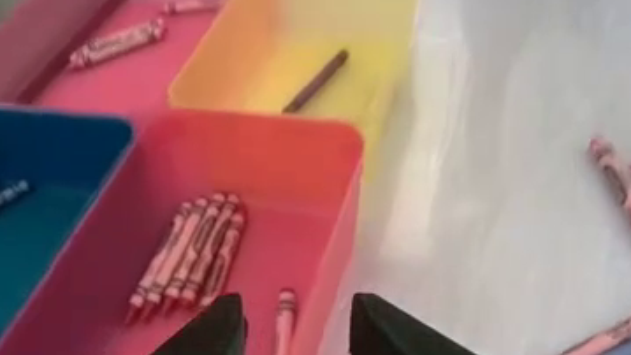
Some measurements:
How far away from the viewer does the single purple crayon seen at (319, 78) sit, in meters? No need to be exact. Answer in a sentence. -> The single purple crayon seen at (319, 78) lies at roughly 0.44 meters from the camera.
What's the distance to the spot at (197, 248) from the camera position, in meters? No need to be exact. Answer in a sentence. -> The spot at (197, 248) sits 0.33 meters from the camera.
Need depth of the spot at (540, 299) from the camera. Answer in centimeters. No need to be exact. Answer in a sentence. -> Looking through the camera, the spot at (540, 299) is about 30 centimeters away.
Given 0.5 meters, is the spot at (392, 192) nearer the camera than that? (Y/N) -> Y
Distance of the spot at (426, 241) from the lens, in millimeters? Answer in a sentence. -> From the lens, the spot at (426, 241) is about 331 millimeters away.
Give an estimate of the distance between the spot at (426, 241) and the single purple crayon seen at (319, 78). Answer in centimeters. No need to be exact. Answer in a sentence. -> The distance separating the spot at (426, 241) and the single purple crayon seen at (319, 78) is roughly 17 centimeters.
